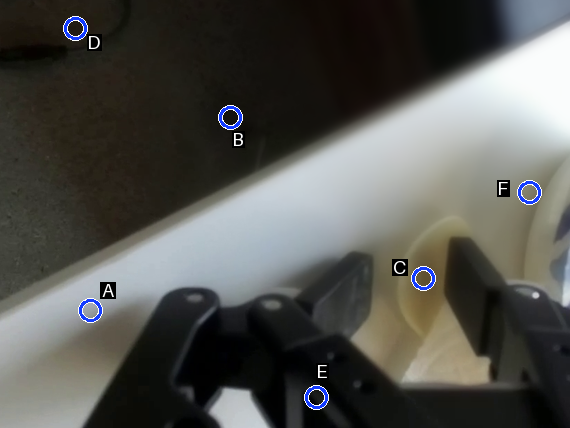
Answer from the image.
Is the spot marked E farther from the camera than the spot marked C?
no
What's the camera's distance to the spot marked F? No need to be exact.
~20 centimetres
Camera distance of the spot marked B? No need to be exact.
~91 centimetres
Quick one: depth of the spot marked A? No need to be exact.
~13 centimetres
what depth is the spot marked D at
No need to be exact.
~78 centimetres
